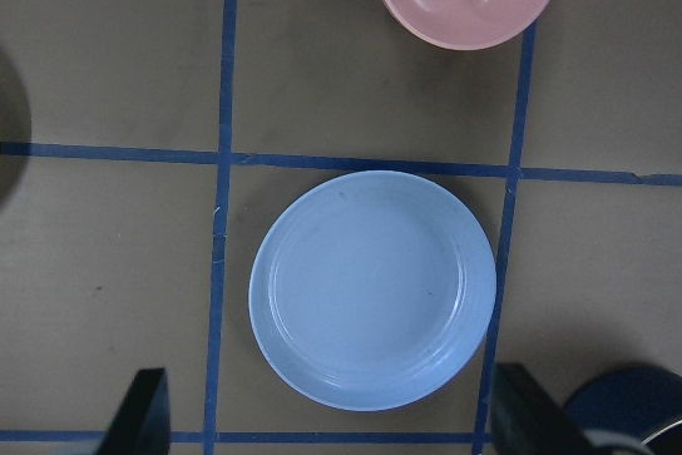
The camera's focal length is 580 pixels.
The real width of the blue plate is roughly 20 cm.
